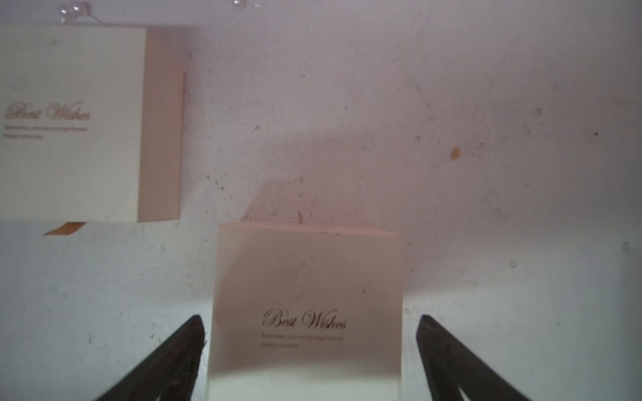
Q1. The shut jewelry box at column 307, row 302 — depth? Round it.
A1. 0.11 m

